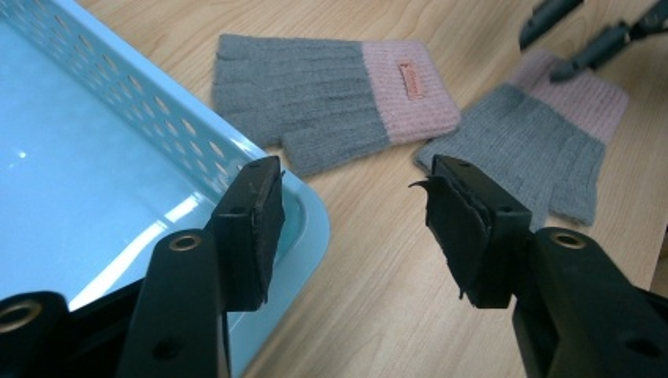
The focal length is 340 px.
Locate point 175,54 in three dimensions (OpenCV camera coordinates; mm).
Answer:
(-109, -93, 233)

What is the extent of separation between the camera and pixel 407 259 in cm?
19.9

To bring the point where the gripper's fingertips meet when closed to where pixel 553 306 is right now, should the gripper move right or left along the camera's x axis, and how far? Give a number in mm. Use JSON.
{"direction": "right", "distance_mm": 34}

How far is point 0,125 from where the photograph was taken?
19.5 cm

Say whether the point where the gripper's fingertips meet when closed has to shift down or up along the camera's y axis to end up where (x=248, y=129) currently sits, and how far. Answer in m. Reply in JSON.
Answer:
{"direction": "up", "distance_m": 0.031}

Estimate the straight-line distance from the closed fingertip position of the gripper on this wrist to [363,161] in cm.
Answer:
11.5

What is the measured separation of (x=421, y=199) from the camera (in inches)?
8.49

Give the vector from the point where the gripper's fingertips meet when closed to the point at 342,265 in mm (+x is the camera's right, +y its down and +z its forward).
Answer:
(0, 47, 84)

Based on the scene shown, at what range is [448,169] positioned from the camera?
97 millimetres

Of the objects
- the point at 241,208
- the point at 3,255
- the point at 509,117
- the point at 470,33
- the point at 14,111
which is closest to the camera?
the point at 241,208

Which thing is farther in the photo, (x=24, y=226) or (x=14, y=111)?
(x=14, y=111)

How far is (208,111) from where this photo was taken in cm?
12.3

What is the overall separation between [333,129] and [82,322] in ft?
0.56

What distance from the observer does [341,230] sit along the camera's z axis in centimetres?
20.0

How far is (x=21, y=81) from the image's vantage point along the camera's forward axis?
0.677 ft

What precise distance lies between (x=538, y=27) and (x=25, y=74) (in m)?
0.31

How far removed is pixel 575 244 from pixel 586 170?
8.28 inches

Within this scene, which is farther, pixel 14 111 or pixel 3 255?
pixel 14 111

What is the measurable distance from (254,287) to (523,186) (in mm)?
205

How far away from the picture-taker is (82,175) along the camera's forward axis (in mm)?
190

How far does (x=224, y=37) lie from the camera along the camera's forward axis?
0.24 metres

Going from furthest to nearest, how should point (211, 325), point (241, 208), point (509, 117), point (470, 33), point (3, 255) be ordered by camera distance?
1. point (470, 33)
2. point (509, 117)
3. point (3, 255)
4. point (241, 208)
5. point (211, 325)

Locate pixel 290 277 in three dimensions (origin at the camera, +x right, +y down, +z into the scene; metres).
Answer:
(-0.013, 0.027, 0.105)

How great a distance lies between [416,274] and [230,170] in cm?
12.0

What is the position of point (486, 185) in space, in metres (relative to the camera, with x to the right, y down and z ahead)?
(0.039, -0.001, 0.087)

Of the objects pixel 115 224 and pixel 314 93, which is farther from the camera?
pixel 314 93

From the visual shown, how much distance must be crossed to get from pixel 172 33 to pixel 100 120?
82 millimetres
